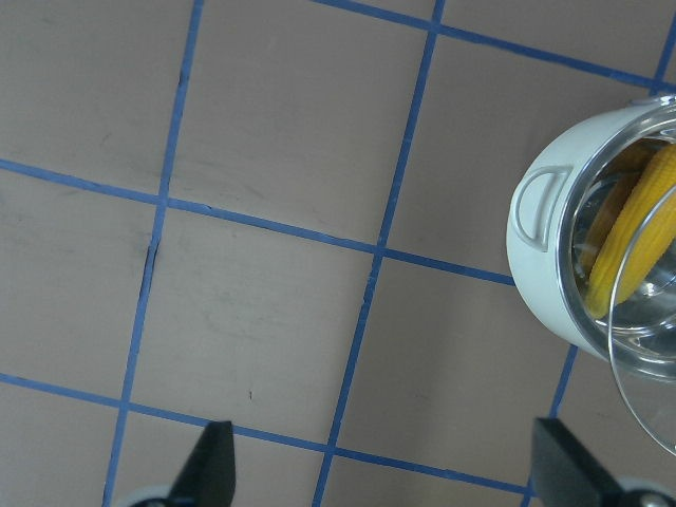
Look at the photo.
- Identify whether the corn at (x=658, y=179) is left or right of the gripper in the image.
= right
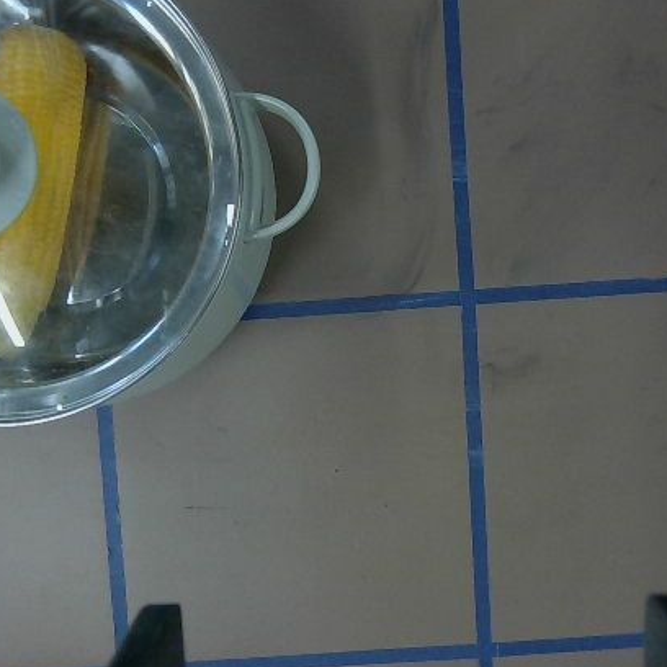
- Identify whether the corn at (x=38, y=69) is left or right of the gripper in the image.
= left
